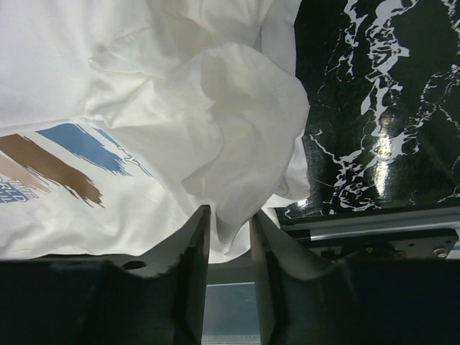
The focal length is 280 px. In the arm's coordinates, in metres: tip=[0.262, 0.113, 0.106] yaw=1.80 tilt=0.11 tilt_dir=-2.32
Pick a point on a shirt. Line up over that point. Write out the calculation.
Shirt: at (244, 122)
Where the gripper would land: (229, 212)
Offset right in the image ≈ 0.006 m
Offset up in the image ≈ 0.031 m
Image right, in the arm's axes = (cos(yaw), sin(yaw)) = (cos(1.80), sin(1.80)) = (-0.227, 0.974)
Image up, in the arm's axes = (-sin(yaw), cos(yaw)) = (-0.974, -0.227)
Move = offset right × image right + offset up × image up = 0.006 × (-0.227, 0.974) + 0.031 × (-0.974, -0.227) = (-0.032, -0.001) m
Target = tip + move = (0.262, 0.113) + (-0.032, -0.001) = (0.230, 0.112) m
Length of the move = √((-0.032)² + (-0.001)²) = 0.032 m
Lined up already (within 0.02 m)? 0.032 ≥ 0.02, so no
